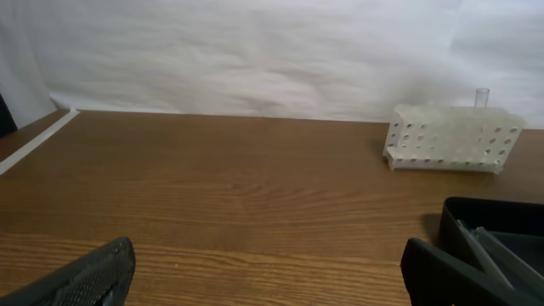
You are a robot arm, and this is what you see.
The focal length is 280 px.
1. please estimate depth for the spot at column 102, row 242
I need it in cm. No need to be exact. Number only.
32
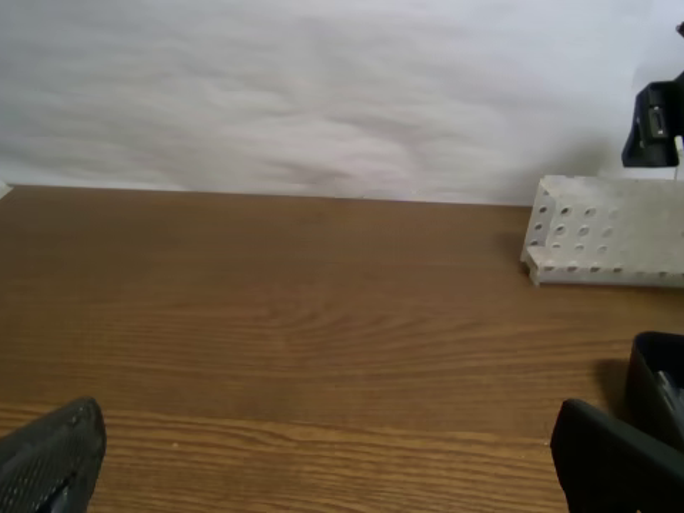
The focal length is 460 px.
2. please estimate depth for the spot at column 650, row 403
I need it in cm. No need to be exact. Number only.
29
